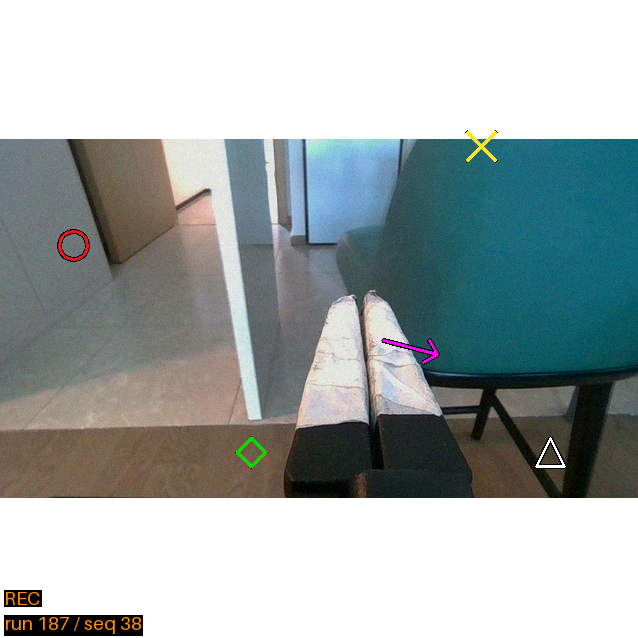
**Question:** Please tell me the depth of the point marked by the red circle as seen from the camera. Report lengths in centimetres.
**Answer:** From the viewpoint of this photo, the point marked by the red circle is 178.3 centimeters away.

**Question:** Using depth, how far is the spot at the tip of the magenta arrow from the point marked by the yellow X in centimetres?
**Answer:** The spot at the tip of the magenta arrow and the point marked by the yellow X are 19.9 centimeters apart.

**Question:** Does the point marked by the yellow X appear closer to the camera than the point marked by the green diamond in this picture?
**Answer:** yep

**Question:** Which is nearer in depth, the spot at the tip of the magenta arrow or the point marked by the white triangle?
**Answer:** Between the spot at the tip of the magenta arrow and the point marked by the white triangle, the one closer to the camera is the spot at the tip of the magenta arrow.

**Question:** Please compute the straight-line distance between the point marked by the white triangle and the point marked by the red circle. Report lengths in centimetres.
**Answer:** The Euclidean distance from the point marked by the white triangle to the point marked by the red circle measures 220.7 centimeters.

